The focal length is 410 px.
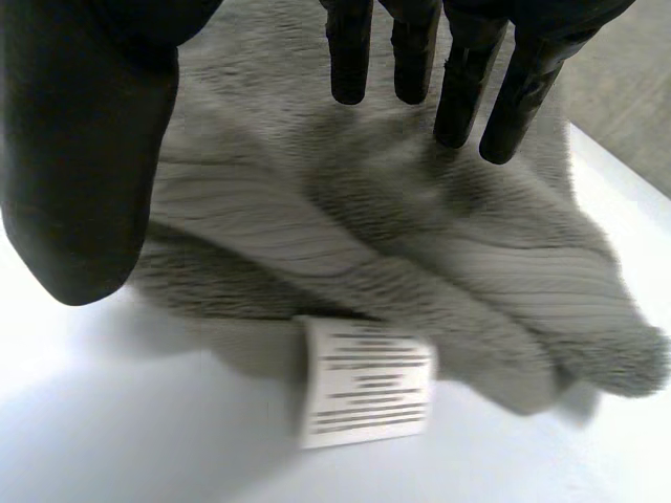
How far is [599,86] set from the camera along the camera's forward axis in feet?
1.953

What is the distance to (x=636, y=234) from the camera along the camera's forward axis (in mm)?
427

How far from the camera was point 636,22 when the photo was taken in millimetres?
552

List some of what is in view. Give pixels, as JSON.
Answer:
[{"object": "white care label", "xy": [363, 392]}]

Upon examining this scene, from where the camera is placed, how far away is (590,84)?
60.3cm

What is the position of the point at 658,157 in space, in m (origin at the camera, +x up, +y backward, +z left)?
(0.123, -0.558, -0.446)

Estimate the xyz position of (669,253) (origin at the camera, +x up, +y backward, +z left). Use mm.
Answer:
(-5, -424, -350)

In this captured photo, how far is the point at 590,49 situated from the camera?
59.4 centimetres

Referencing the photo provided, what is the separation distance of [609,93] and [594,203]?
25.9 centimetres

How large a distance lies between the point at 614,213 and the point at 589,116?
0.245 metres

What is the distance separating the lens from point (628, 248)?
0.394 metres

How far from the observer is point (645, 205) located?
1.631 feet

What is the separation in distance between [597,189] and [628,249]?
0.348 ft

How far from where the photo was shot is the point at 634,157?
0.578 metres
